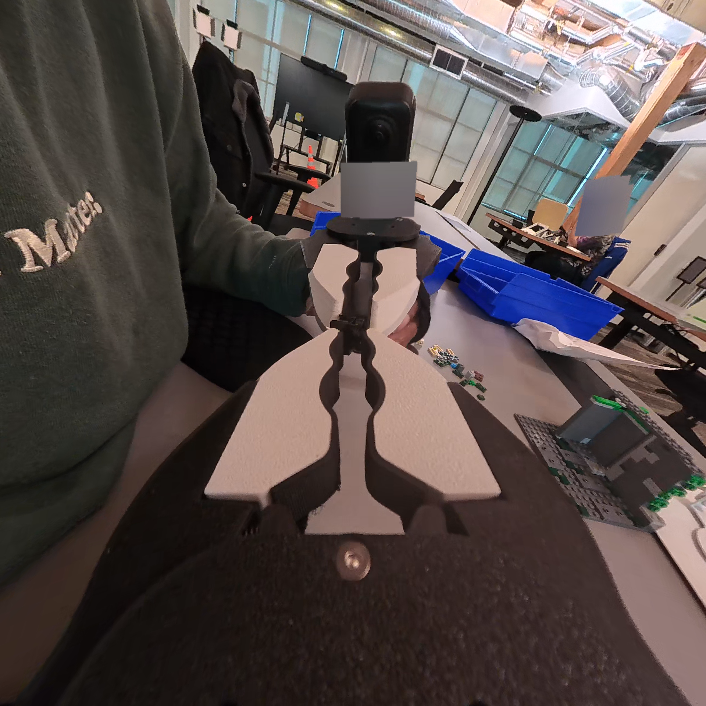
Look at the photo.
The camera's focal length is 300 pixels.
Prompt: the depth at the studded baseplate at 573,473? Use metres.
Response: 0.32

Prompt: Checking: how far is the point at 377,25 from my camera right now? Use metres.
Response: 4.74

Prompt: What's the depth of the point at 471,332 in this frame? Use metres.
Response: 0.57

Prompt: Between the point at 234,31 and the point at 454,482, which is further from where the shot was taken?
Response: point at 234,31

Prompt: Is the point at 134,395 less than 0.26 metres from the camera?
Response: Yep

Prompt: Please determine how far apart the point at 377,25 and the studded baseplate at 573,473 are. Use metres.
Response: 6.96

Prompt: Please report the distance between the lens and the point at 21,416. Use metres.
Response: 0.13

